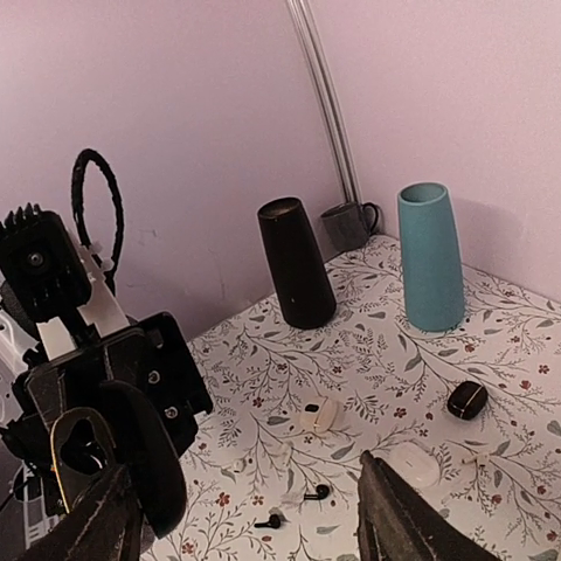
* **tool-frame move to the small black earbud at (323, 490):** Right by 9.2 centimeters, down by 30.3 centimeters, forward by 20.1 centimeters
